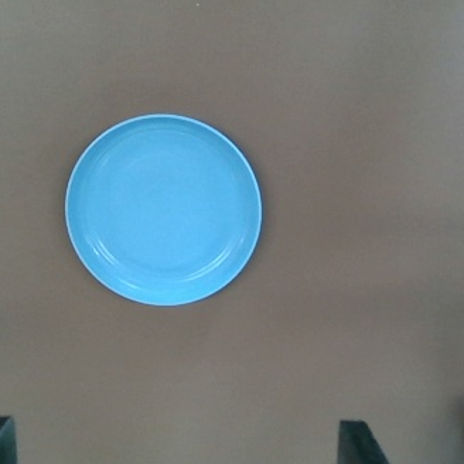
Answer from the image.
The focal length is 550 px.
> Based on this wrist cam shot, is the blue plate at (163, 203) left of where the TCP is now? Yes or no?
yes
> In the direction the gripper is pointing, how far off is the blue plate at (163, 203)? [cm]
41.4
